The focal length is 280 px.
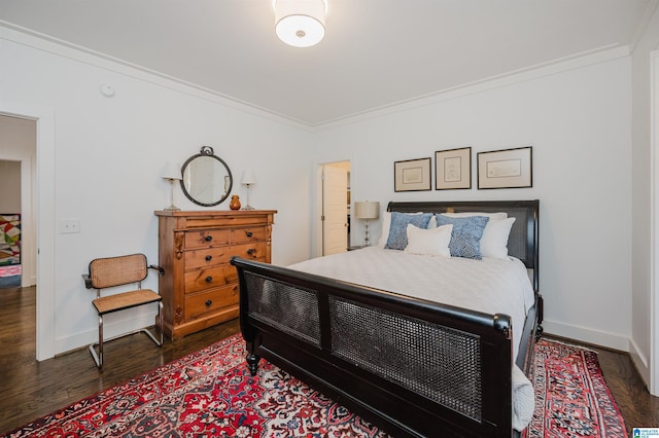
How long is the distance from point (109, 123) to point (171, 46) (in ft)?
3.23

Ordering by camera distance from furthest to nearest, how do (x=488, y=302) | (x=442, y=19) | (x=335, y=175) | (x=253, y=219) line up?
1. (x=335, y=175)
2. (x=253, y=219)
3. (x=442, y=19)
4. (x=488, y=302)

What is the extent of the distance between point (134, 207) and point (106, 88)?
1.15m

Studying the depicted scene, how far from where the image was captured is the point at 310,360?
1.76 metres

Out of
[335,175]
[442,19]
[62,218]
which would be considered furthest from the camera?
[335,175]

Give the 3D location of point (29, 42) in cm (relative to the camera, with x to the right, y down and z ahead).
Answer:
(-247, -146, 233)

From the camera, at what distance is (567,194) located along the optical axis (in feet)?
9.05

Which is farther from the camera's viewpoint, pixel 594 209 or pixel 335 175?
pixel 335 175

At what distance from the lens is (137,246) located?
297 cm

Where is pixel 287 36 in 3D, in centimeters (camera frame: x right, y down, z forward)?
(-28, -125, 193)

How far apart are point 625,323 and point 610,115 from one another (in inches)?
73.6

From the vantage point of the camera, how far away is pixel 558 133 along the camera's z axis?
279 cm

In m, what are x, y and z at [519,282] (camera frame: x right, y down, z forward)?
(1.42, 0.47, 2.11)

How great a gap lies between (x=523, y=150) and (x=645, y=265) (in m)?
1.41

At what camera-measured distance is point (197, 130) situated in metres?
3.42

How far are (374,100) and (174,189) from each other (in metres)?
2.73

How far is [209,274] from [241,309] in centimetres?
107

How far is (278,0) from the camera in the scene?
1.78 m

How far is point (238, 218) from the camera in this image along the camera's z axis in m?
3.28

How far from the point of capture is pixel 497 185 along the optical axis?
3139mm

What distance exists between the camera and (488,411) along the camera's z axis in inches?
42.6

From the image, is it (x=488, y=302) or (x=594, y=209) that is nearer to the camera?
(x=488, y=302)

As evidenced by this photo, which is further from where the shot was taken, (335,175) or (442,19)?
(335,175)
